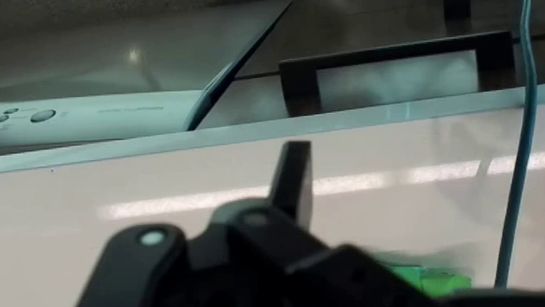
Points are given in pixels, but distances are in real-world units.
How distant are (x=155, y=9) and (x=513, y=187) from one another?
1.079 m

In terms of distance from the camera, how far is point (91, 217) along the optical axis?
1.646 feet

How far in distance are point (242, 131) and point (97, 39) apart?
2.265ft

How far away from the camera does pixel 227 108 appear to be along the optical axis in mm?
561

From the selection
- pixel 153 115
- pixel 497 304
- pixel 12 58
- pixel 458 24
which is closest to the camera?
pixel 497 304

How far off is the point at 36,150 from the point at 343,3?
0.586m

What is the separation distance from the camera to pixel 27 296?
0.546 m

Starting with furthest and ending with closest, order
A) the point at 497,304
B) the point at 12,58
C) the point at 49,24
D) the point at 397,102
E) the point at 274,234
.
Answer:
the point at 49,24 > the point at 12,58 > the point at 397,102 > the point at 274,234 > the point at 497,304

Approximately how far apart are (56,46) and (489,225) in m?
0.866

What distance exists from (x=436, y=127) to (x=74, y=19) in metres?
1.140

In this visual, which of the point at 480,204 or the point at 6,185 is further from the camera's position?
the point at 6,185

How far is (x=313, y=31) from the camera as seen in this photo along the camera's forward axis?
74.4 cm

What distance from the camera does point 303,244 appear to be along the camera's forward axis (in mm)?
108

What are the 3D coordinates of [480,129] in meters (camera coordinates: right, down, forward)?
(0.155, -0.017, 0.414)

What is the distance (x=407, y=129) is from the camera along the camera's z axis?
1.395ft

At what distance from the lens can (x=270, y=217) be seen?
119mm

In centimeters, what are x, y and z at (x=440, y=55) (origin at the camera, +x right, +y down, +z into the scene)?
(17.0, -9.9, 56.1)

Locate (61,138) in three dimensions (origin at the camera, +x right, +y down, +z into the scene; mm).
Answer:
(-184, -15, 545)

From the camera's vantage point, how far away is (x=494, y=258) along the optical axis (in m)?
0.454

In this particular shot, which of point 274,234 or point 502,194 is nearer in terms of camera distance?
point 274,234

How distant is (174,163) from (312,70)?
166mm

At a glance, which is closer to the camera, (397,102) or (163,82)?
(397,102)

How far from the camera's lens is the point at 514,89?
0.420 metres
